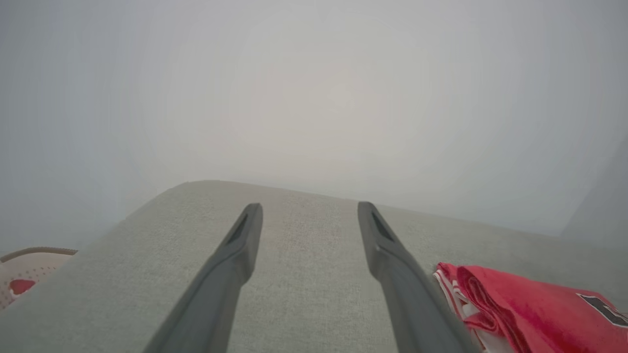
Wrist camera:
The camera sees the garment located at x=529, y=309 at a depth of 214 mm.
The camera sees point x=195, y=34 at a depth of 543 mm.
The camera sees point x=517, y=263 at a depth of 350 mm.
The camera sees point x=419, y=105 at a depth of 573 mm.
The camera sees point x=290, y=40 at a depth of 532 mm.
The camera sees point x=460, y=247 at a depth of 372 mm.
